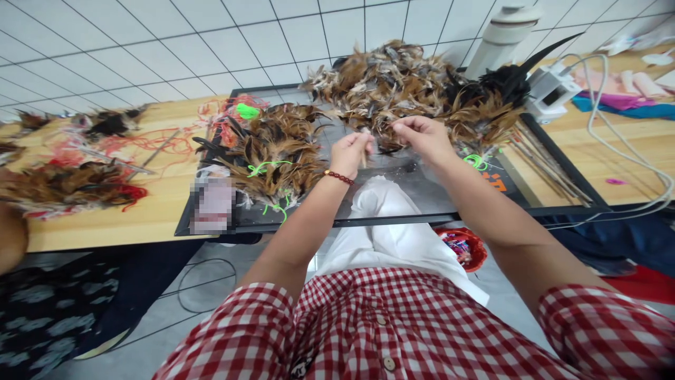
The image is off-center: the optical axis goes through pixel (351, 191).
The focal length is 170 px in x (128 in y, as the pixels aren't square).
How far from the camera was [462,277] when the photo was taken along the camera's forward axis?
0.374 m

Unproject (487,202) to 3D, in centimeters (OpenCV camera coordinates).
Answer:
(20.7, 2.2, 25.3)

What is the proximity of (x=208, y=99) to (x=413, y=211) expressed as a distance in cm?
76.7

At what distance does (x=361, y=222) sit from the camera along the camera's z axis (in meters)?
0.311

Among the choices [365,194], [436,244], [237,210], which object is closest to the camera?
[237,210]

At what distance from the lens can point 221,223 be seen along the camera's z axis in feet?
1.042

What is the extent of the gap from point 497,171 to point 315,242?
0.404 metres

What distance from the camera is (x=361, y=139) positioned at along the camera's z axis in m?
0.290

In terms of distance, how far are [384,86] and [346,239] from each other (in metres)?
0.535

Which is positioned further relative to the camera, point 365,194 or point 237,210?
point 365,194

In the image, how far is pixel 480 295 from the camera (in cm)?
35.5

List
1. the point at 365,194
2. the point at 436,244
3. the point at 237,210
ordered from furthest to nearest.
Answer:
1. the point at 365,194
2. the point at 436,244
3. the point at 237,210

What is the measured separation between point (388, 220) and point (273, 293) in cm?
21.8

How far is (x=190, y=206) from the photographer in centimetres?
33.5

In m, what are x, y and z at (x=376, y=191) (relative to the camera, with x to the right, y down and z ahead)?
(0.070, -0.002, 0.465)

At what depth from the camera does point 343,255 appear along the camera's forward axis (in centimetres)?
44.1

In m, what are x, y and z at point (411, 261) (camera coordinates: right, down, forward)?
(0.137, 0.208, 0.377)

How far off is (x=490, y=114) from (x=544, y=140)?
16.1cm

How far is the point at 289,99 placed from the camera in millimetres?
579

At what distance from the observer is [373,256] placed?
0.411 metres

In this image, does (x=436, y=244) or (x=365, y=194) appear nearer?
(x=436, y=244)

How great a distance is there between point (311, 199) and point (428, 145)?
0.717ft

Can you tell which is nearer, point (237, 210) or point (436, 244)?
point (237, 210)
